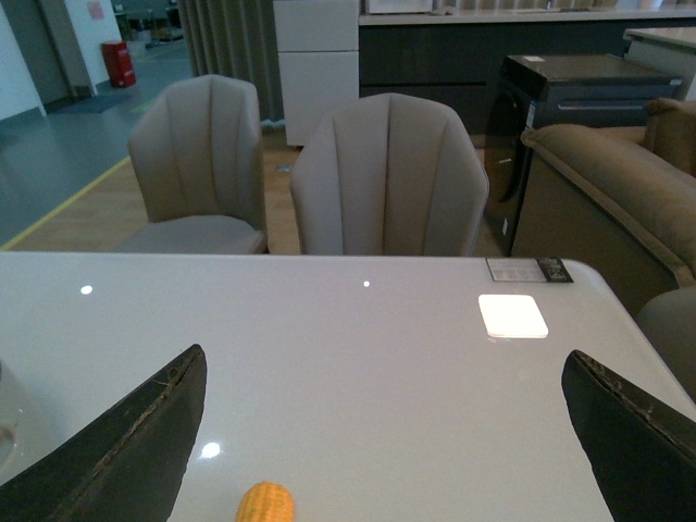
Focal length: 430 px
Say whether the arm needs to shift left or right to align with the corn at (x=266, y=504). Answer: Left
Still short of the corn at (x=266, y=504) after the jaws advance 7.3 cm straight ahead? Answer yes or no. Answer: Yes
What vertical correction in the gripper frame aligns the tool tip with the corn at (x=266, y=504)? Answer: Down by 29.5 cm
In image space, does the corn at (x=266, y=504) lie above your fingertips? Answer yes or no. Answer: No
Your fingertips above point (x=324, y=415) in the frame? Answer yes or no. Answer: Yes
